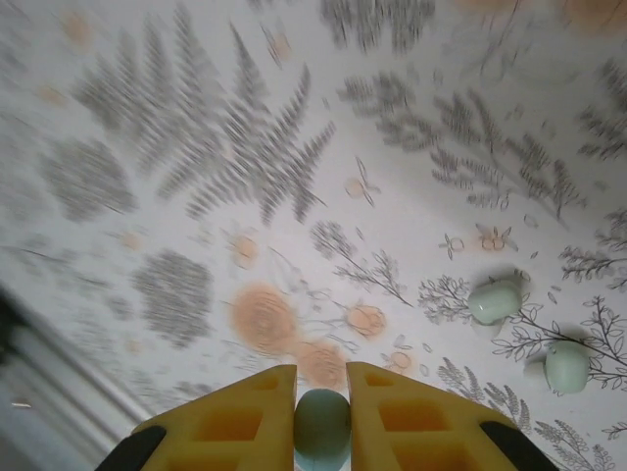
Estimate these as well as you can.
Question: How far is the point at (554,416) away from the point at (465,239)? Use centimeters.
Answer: Estimated: 9.0 centimeters.

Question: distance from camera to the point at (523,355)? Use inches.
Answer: About 6.7 inches from the camera.

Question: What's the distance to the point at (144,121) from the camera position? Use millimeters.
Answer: The point at (144,121) sits about 209 millimeters away.

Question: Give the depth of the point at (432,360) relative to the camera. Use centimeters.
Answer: It's about 18.4 centimeters away.

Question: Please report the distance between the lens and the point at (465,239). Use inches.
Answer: Around 6.6 inches.

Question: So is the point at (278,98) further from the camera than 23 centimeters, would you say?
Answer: no

